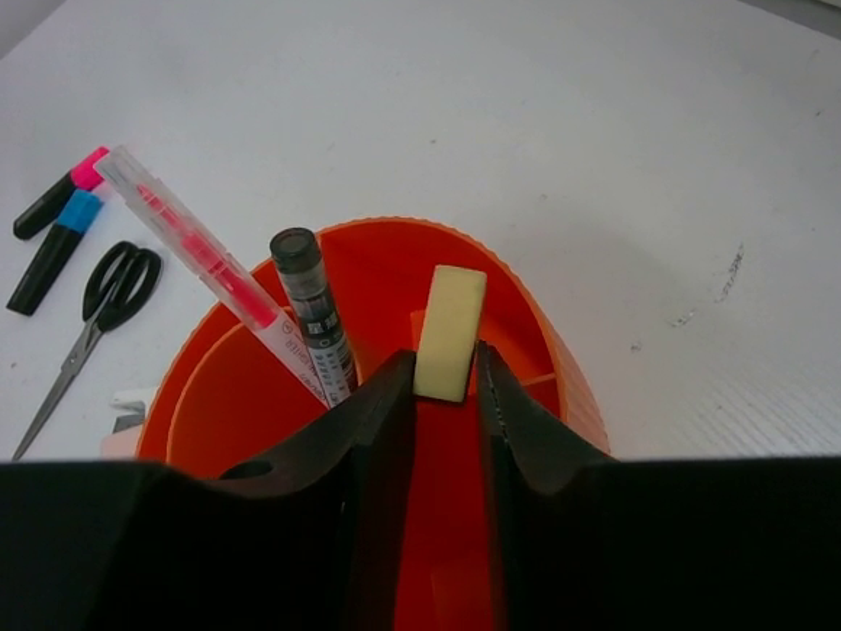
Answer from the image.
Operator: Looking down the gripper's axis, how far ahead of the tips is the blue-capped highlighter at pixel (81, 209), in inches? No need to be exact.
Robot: approximately 10 inches
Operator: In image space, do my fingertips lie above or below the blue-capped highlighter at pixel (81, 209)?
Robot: below
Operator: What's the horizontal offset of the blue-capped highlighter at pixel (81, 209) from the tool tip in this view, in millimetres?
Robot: 296 millimetres to the left
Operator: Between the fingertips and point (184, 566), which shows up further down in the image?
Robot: point (184, 566)
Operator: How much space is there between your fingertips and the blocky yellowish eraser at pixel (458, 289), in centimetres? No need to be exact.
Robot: approximately 2 centimetres
